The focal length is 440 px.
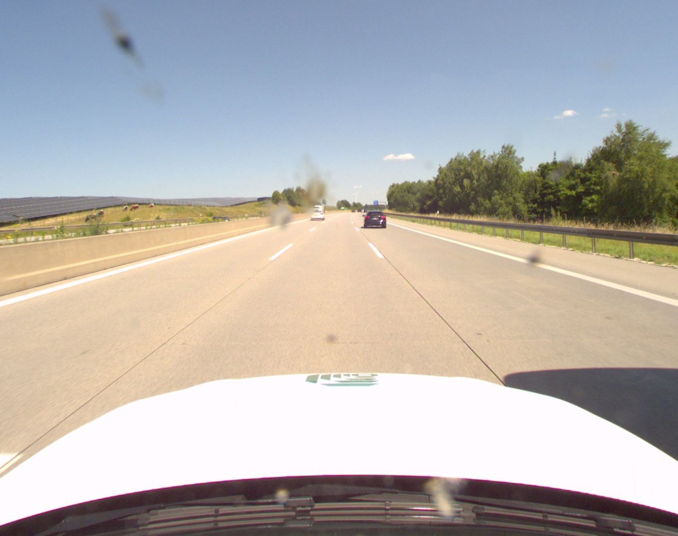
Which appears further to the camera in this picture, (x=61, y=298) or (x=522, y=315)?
(x=61, y=298)

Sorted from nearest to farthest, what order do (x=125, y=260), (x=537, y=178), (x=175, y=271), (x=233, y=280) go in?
(x=233, y=280), (x=175, y=271), (x=125, y=260), (x=537, y=178)

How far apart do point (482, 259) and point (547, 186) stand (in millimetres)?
59642

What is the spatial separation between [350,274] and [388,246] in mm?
7583

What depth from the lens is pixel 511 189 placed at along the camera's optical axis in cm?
6373

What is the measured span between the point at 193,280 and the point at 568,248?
533 inches

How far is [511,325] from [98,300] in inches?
261

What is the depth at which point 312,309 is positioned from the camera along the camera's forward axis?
22.4 feet

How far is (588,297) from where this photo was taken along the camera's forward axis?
24.7 feet

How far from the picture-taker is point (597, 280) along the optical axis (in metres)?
9.12

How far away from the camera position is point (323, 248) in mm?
17191

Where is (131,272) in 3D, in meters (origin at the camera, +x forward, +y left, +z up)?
(11.20, 5.18, -0.09)

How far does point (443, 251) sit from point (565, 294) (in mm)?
7845

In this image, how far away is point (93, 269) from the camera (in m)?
11.4

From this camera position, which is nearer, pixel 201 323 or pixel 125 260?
pixel 201 323

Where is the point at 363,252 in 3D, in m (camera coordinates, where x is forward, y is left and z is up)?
(15.52, -0.88, 0.58)

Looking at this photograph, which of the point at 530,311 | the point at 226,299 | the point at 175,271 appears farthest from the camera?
the point at 175,271

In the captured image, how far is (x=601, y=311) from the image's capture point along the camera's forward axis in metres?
6.51

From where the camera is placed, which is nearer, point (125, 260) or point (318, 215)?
point (125, 260)

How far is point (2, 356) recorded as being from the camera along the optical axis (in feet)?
16.1

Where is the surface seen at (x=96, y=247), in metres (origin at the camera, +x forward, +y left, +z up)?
(11.82, 6.46, 0.58)

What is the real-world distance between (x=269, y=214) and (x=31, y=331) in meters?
38.0

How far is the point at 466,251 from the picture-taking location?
15433 millimetres
